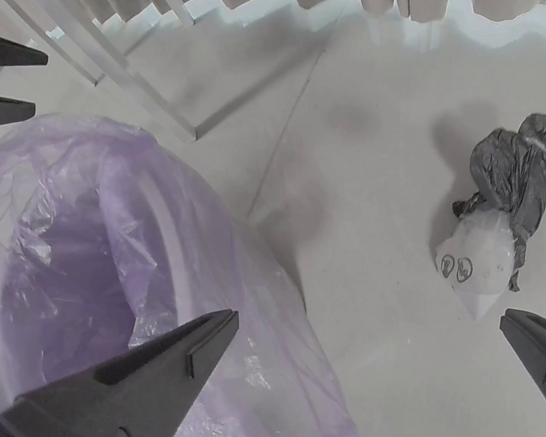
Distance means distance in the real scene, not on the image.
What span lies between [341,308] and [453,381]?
152 millimetres

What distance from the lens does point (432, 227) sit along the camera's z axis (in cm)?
30.6

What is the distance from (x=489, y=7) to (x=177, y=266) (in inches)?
21.34

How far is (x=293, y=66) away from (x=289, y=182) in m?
0.227

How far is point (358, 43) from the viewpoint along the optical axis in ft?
1.411

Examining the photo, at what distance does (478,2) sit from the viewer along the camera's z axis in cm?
30.0

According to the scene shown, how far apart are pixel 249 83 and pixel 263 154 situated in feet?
0.533

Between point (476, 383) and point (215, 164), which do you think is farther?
point (215, 164)

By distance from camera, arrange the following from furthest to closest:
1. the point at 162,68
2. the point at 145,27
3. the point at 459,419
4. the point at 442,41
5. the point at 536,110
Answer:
1. the point at 145,27
2. the point at 162,68
3. the point at 442,41
4. the point at 536,110
5. the point at 459,419

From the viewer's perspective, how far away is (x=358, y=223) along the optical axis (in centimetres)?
34.7

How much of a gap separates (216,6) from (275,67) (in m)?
0.345

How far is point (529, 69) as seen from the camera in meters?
0.289

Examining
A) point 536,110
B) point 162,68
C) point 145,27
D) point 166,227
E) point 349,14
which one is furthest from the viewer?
point 145,27

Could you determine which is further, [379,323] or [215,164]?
[215,164]

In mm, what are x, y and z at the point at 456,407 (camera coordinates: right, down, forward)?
(180, 217, 243)

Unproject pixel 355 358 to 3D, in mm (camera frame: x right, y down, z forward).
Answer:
(84, 162, 306)

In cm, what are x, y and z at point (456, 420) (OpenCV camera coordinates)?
(17.8, 23.1, 23.9)

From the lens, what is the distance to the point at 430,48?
14.60 inches

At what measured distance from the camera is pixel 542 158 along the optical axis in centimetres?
18.6

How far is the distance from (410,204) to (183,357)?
1.044 ft

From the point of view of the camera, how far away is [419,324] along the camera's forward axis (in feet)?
0.938

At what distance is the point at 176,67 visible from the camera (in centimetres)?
60.3

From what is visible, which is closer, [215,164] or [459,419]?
[459,419]
